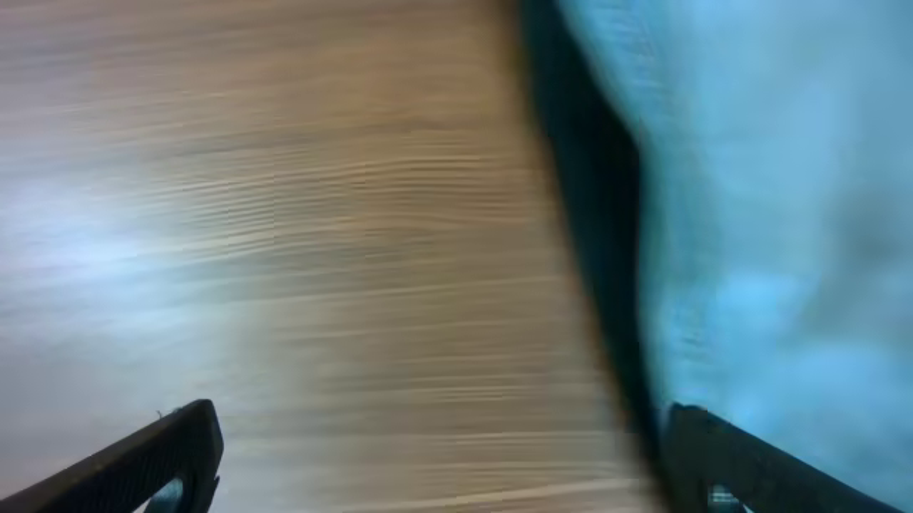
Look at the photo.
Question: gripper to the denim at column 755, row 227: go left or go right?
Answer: right

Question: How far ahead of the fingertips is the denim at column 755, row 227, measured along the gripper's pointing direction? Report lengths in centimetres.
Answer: 13

